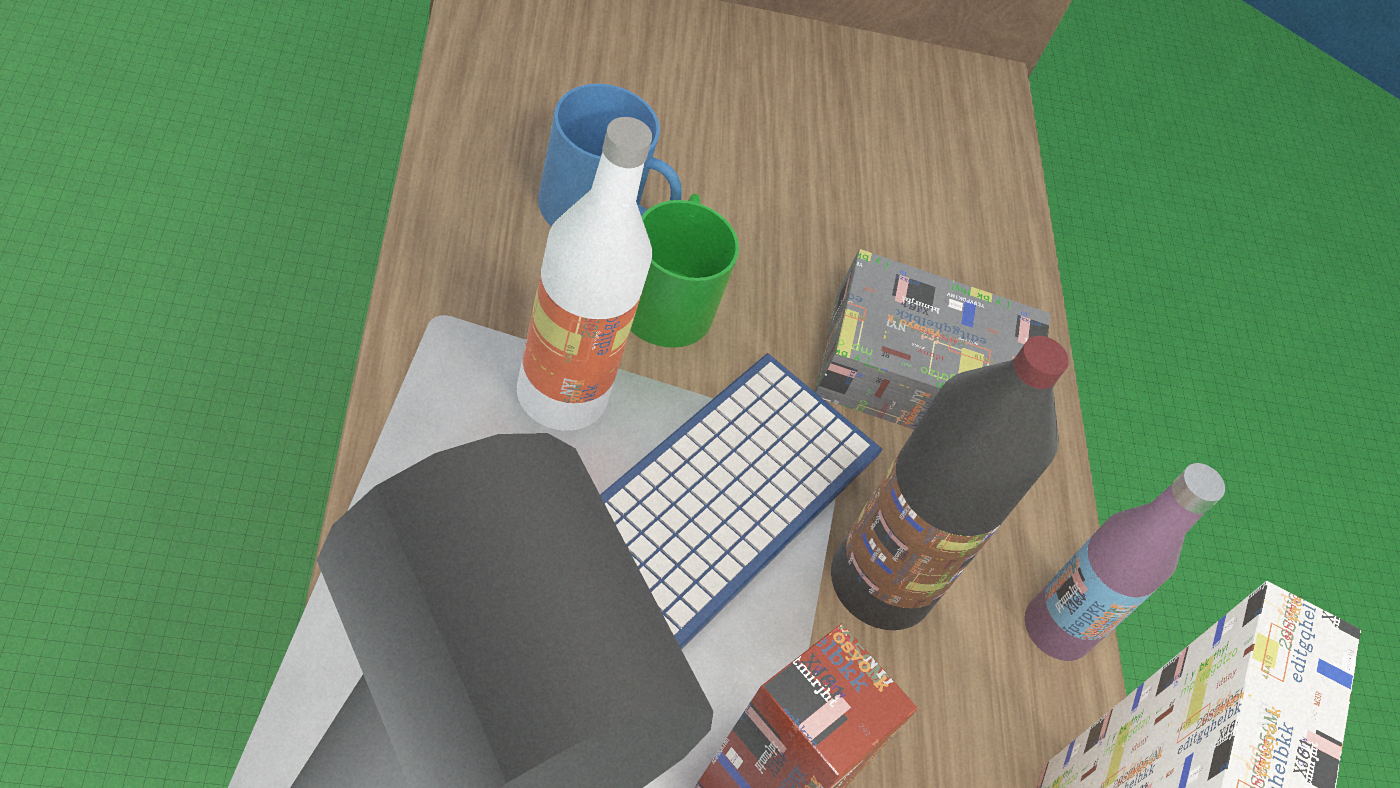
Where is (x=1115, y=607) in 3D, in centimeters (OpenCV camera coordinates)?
(31.0, 15.9, 104.1)

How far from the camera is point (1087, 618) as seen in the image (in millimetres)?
1063

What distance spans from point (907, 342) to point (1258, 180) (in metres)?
1.670

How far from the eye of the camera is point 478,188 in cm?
126.1

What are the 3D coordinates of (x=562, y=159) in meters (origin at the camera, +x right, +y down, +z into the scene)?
(-0.117, -0.199, 1.189)

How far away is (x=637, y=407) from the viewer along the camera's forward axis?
116.1 cm

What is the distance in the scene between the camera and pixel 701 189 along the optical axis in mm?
1323

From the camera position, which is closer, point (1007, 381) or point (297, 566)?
point (1007, 381)

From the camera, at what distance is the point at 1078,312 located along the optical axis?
2278 mm

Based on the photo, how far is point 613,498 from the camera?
1086 millimetres

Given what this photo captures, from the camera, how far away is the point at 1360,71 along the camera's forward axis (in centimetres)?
284.0

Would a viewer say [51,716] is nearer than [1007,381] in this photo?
No

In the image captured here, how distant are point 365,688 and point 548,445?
0.361 feet

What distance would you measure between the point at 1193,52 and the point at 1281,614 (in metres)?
2.209

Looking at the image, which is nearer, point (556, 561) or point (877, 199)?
point (556, 561)

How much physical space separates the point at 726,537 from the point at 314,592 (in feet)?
1.021

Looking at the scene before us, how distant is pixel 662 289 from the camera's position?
1148 millimetres
